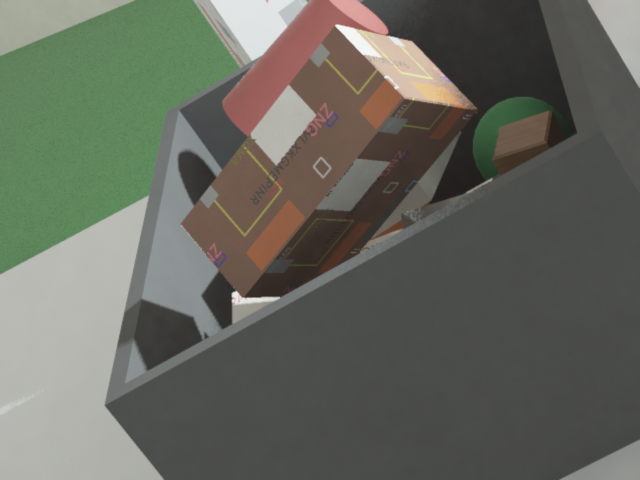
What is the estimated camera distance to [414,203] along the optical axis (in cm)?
111.6

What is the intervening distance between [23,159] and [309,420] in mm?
3542

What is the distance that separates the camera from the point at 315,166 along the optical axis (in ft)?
3.240

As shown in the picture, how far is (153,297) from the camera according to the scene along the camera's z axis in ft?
3.560

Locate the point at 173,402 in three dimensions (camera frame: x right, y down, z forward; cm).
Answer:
(-7.8, 8.7, 97.4)

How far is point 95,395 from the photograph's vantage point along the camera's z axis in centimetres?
144.1

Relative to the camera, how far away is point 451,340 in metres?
0.955

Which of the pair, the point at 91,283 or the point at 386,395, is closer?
the point at 386,395

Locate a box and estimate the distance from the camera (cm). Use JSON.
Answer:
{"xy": [327, 163], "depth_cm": 98.3}

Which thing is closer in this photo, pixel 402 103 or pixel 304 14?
pixel 402 103

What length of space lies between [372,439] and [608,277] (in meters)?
0.156

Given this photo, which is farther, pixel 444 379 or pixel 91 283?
pixel 91 283

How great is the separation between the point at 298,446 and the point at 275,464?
0.017 metres

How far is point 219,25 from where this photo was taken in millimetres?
1408

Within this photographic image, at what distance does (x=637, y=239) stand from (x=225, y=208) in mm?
233

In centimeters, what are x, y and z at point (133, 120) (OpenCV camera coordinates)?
(-42.6, -27.3, 417.8)

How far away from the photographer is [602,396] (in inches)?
38.19

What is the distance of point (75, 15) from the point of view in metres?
5.227
